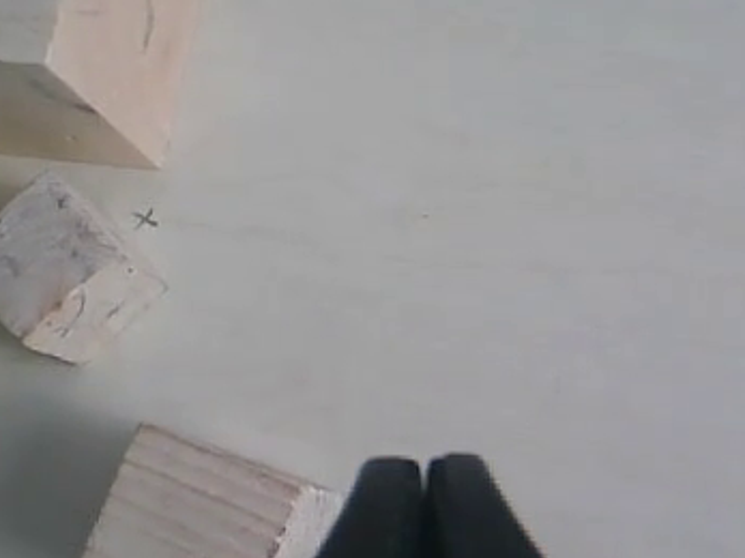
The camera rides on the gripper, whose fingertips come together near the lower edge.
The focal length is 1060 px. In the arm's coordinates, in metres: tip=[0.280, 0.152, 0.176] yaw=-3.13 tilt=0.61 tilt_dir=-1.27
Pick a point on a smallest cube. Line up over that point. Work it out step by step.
Smallest cube: pixel (59, 273)
Going straight down, the gripper lands at: (532, 508)
Offset right in the picture ≈ -0.137 m
Offset up in the picture ≈ 0.067 m
Picture right, in the arm's axes = (cos(yaw), sin(yaw)) = (cos(-3.13), sin(-3.13)) = (-1.000, -0.012)
Picture up, in the arm's axes = (-sin(yaw), cos(yaw)) = (0.012, -1.000)
Move = offset right × picture right + offset up × picture up = -0.137 × (-1.000, -0.012) + 0.067 × (0.012, -1.000) = (0.138, -0.065) m
Goal = tip + move = (0.280, 0.152) + (0.138, -0.065) = (0.418, 0.087) m
Length of the move = √(0.138² + (-0.065)²) = 0.153 m
Already lined up (within 0.02 m)? 0.153 ≥ 0.02, so no
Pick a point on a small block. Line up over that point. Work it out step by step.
Small block: pixel (207, 535)
Going straight down, the gripper lands at: (532, 508)
Offset right in the picture ≈ -0.081 m
Offset up in the picture ≈ -0.007 m
Picture right, in the arm's axes = (cos(yaw), sin(yaw)) = (cos(-3.13), sin(-3.13)) = (-1.000, -0.012)
Picture up, in the arm's axes = (-sin(yaw), cos(yaw)) = (0.012, -1.000)
Move = offset right × picture right + offset up × picture up = -0.081 × (-1.000, -0.012) + (-0.007) × (0.012, -1.000) = (0.081, 0.008) m
Goal = tip + move = (0.280, 0.152) + (0.081, 0.008) = (0.361, 0.160) m
Length of the move = √(0.081² + 0.008²) = 0.081 m
Already lined up (within 0.02 m)? 0.081 ≥ 0.02, so no
